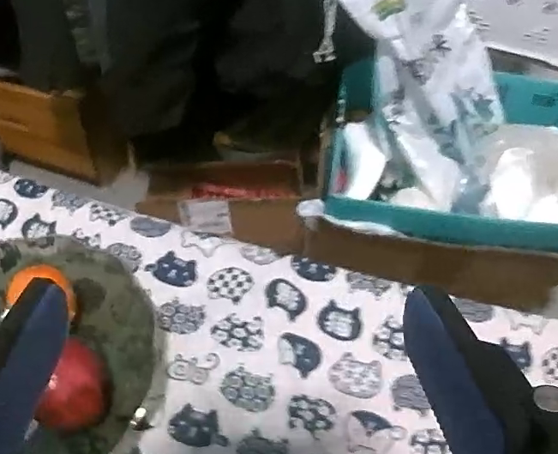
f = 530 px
The surface at <300, 8> is how far from the camera?
1) 59.1 centimetres
2) 17.9 centimetres
3) 32.6 centimetres
Answer: 1)
The surface at <466, 20> or the surface at <174, 298>: which one is nearer the camera?
1) the surface at <466, 20>
2) the surface at <174, 298>
Answer: 2)
Estimate the camera's range to the surface at <513, 166>.
1) 57.6 centimetres
2) 12.6 centimetres
3) 123.0 centimetres
4) 26.9 centimetres
Answer: 1)
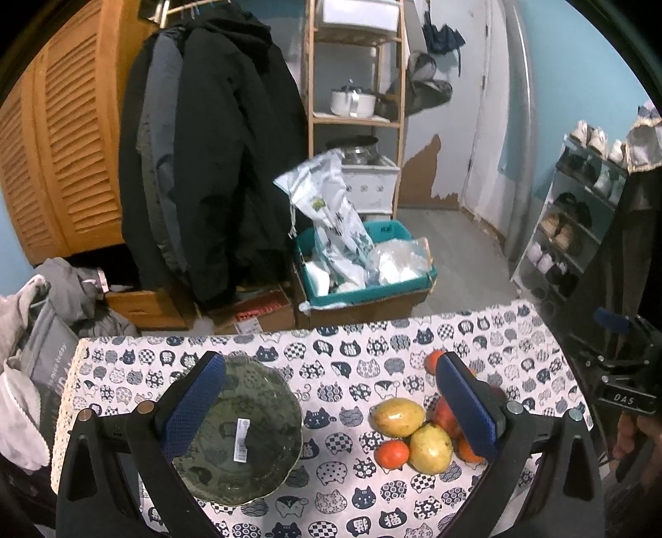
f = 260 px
The surface at <511, 272> is how far from the camera?
1) 126.8 centimetres
2) 77.8 centimetres
Answer: 1)
The surface at <425, 124> or the surface at <158, 409>: which one is nearer the camera?
1) the surface at <158, 409>
2) the surface at <425, 124>
Answer: 1)
Estimate the camera's range to the surface at <177, 410>.
1) 6.6 centimetres
2) 46.9 centimetres
3) 24.5 centimetres
4) 12.7 centimetres
Answer: 1)
